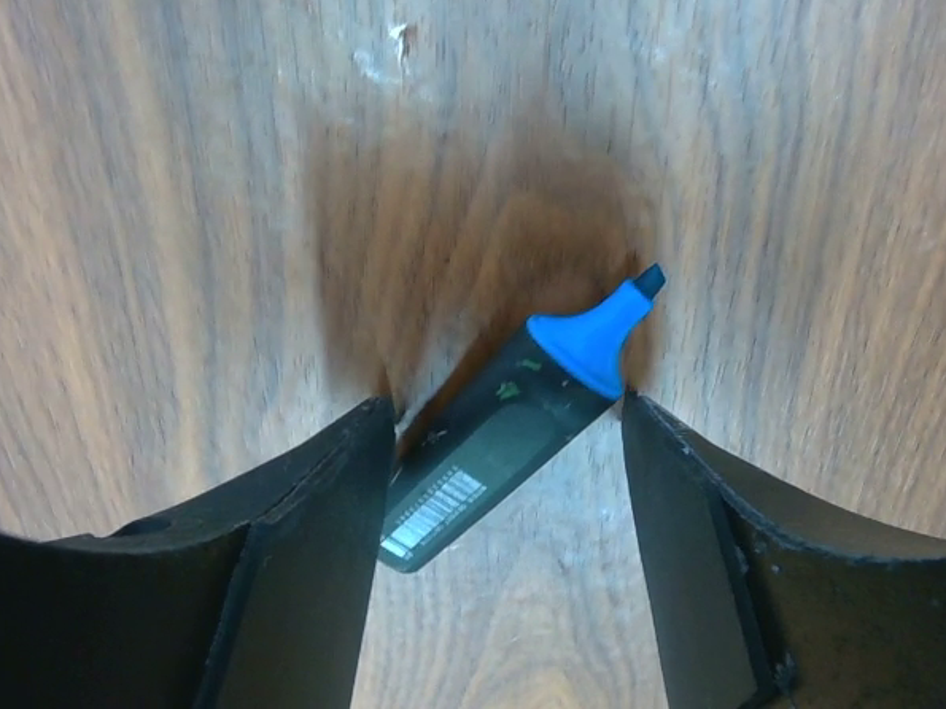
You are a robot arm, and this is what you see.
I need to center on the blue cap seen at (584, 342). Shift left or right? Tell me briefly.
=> Hmm, right.
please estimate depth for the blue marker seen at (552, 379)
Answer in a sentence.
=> I'd estimate 130mm.
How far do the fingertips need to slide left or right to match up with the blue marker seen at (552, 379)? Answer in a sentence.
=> I'd say 9mm right.
